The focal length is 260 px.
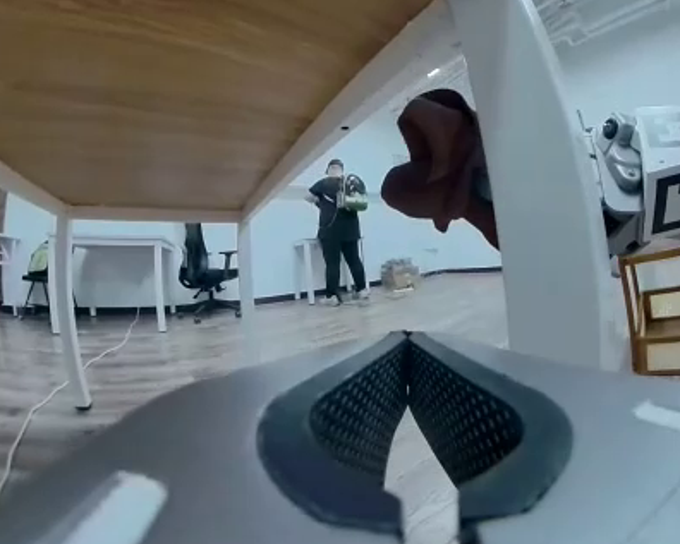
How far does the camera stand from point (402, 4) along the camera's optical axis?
14.5 cm

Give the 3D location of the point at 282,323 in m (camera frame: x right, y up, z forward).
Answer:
(-0.471, -0.424, 2.213)

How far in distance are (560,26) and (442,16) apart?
12.173ft

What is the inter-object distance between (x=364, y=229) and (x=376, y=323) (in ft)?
7.243

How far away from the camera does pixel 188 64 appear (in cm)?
22.3

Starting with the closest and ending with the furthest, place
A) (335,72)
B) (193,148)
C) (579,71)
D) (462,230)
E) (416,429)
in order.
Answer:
1. (335,72)
2. (193,148)
3. (416,429)
4. (579,71)
5. (462,230)

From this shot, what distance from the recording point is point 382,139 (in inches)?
152.23

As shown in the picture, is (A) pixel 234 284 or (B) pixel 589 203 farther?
(A) pixel 234 284

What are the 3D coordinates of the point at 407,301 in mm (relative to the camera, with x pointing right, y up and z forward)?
(650, -301, 2519)

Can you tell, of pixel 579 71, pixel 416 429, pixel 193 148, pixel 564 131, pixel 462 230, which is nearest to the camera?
pixel 564 131

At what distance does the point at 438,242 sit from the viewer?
4438 millimetres

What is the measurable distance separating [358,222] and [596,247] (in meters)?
2.789

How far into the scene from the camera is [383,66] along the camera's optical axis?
208mm

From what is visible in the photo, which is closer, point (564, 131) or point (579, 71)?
point (564, 131)

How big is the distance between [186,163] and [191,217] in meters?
0.529

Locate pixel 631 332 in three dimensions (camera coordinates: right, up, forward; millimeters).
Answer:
(815, -243, 477)

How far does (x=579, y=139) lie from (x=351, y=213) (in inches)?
106.74

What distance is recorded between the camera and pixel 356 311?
7.817 ft

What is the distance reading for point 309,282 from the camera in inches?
118.10

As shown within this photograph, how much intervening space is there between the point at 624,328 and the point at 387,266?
3179 millimetres

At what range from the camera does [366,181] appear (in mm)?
3775

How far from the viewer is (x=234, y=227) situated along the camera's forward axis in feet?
9.972
